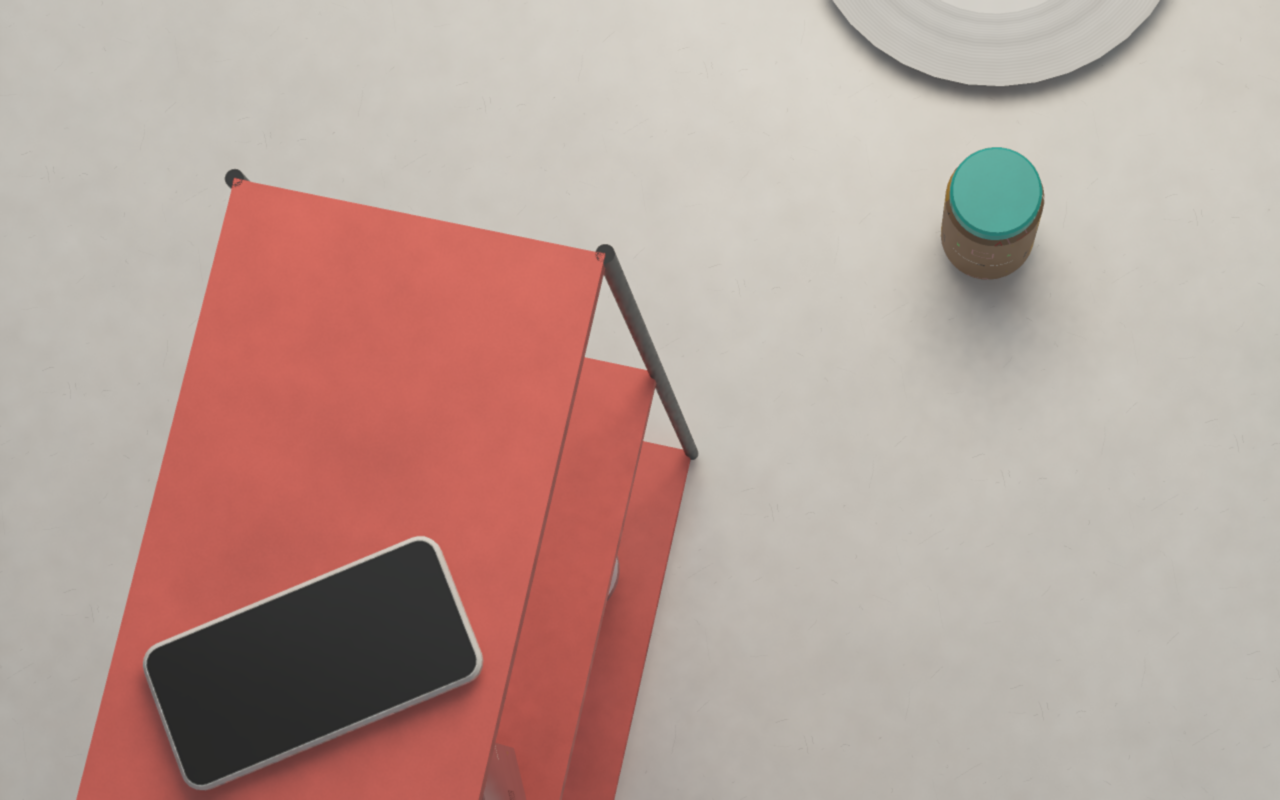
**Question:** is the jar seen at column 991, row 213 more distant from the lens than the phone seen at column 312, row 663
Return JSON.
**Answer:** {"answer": true}

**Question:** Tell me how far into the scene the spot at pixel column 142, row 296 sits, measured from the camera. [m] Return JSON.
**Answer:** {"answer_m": 1.85}

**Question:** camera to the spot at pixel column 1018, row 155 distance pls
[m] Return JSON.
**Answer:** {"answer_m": 1.68}

